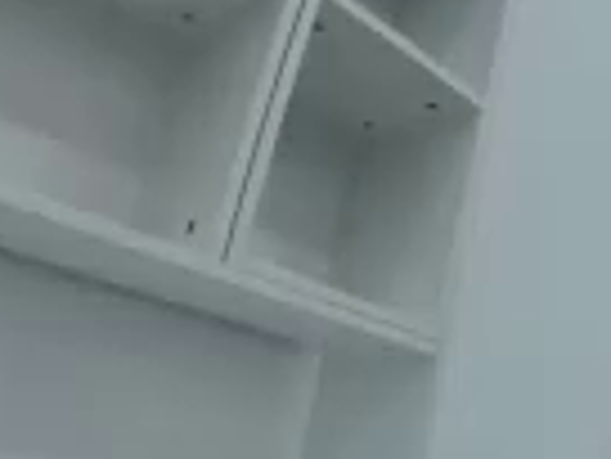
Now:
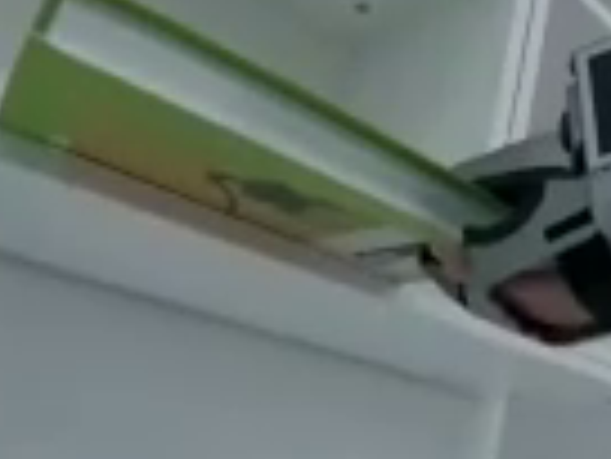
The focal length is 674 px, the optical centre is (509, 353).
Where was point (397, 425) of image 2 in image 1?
[221, 365]
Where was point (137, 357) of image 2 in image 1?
out of view
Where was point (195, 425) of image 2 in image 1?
[43, 354]
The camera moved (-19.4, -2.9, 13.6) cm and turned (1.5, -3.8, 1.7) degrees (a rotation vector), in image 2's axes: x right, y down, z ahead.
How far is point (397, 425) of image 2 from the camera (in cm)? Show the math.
Same point in image 1: (221, 365)
Lens distortion: too large to triangulate
Estimated depth ≈ 72.3 cm
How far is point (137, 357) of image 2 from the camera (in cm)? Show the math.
Same point in image 1: out of view, so can't triangulate
Estimated depth ≈ 52.4 cm
